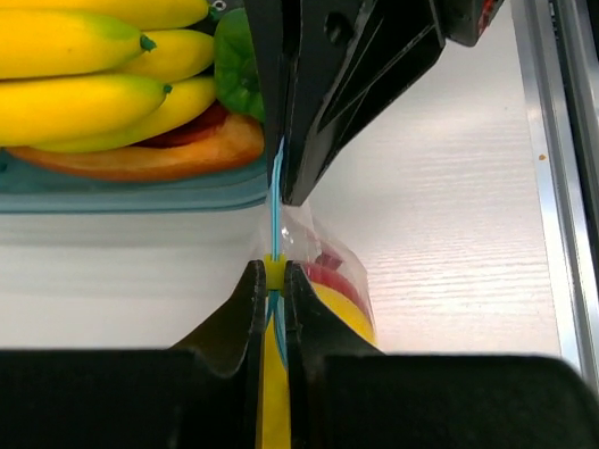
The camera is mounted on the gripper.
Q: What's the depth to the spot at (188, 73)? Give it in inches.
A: 11.7in
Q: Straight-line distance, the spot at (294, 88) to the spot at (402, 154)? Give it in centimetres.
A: 21.5cm
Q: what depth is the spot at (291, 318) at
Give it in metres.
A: 0.097m
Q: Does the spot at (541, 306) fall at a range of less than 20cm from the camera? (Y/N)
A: N
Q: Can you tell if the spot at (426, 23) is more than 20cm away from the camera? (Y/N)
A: N
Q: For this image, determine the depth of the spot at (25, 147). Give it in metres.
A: 0.330m
